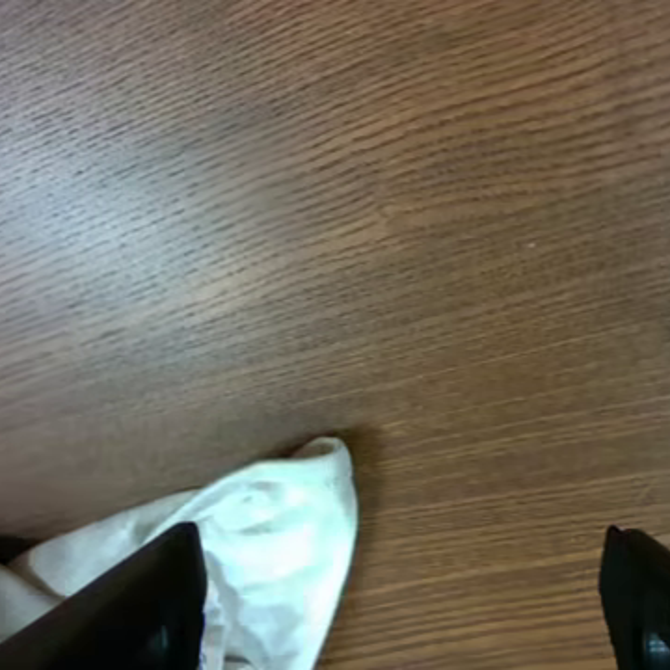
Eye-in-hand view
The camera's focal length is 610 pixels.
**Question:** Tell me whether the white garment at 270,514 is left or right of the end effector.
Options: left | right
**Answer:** left

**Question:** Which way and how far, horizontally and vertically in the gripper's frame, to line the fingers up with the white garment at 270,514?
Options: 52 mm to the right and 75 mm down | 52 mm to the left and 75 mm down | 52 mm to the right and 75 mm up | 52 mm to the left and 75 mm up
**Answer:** 52 mm to the left and 75 mm down

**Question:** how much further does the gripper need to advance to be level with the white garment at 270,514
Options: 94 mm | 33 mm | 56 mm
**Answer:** 94 mm

